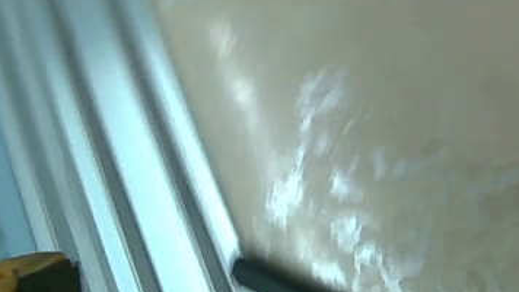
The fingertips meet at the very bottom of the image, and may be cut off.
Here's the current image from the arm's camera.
1. How far sideways must you move the gripper to be aligned with the aluminium rail at 79,89?
(A) 10.9 cm left
(B) 10.9 cm right
(A) 10.9 cm left
2. Which way is the black cap at 283,288 from the fingertips, left or right, and how far?
1.6 cm left.
3. Point the gripper at the black cap at 283,288: going by the camera picture, up or down?
(A) up
(B) down
(B) down
4. If the end effector travels 6 cm straight along where it's pointed, does it stop short of the aluminium rail at 79,89?
(A) No
(B) Yes
(B) Yes
5. After going 6 cm forward, am I still short of the black cap at 283,288?
(A) No
(B) Yes
(B) Yes
